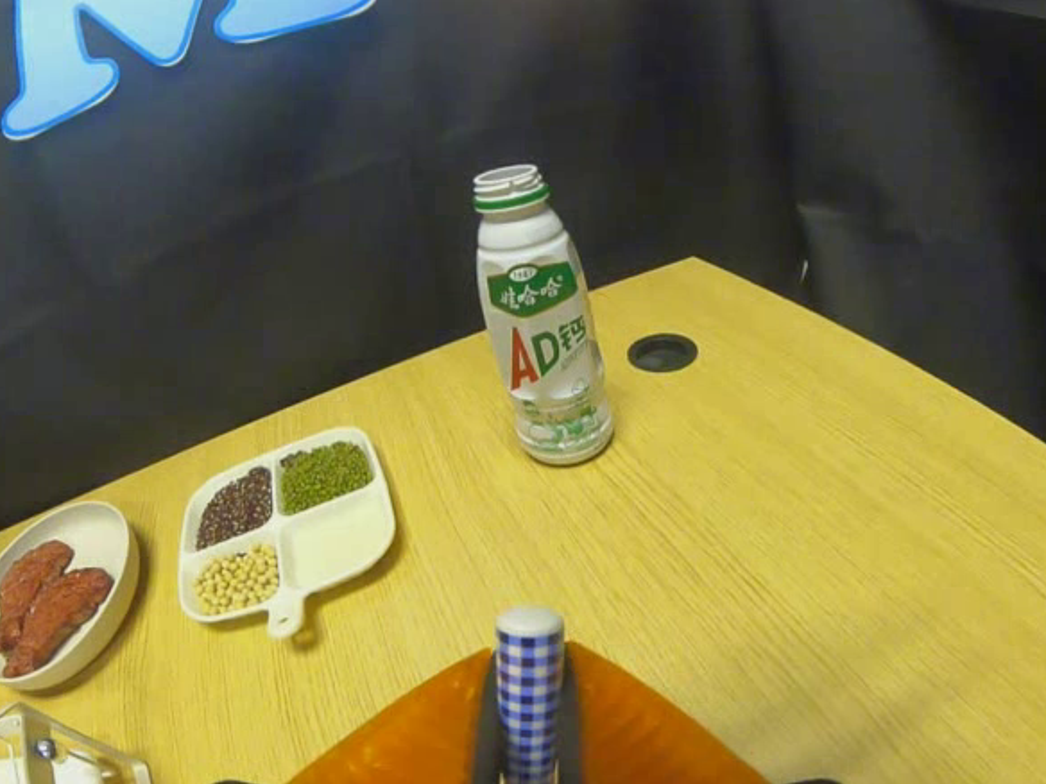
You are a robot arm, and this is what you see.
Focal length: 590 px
For a two-finger grasp, how wide is the small bottle at (525, 255), in centimeters? Digits only.
Answer: 5.2
Which of the small bottle at (525, 255) and the small white tray at (334, 537) is at the front, depth-wise?
Answer: small bottle
